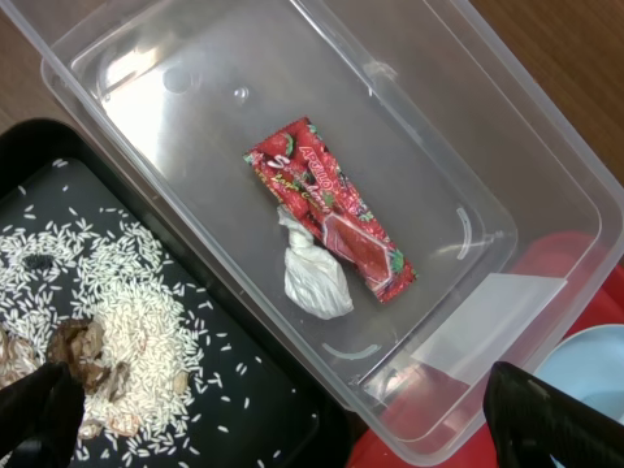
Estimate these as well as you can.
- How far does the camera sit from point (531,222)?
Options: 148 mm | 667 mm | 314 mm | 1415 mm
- 314 mm
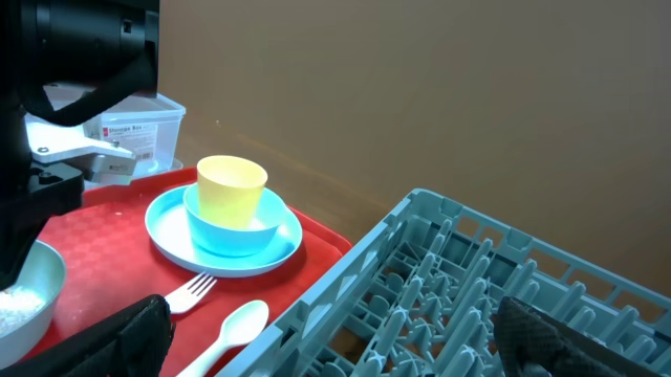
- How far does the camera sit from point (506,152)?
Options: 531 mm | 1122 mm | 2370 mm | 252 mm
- 531 mm
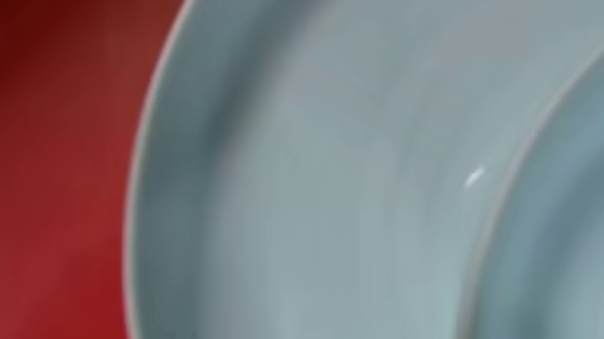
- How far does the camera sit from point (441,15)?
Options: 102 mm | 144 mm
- 144 mm
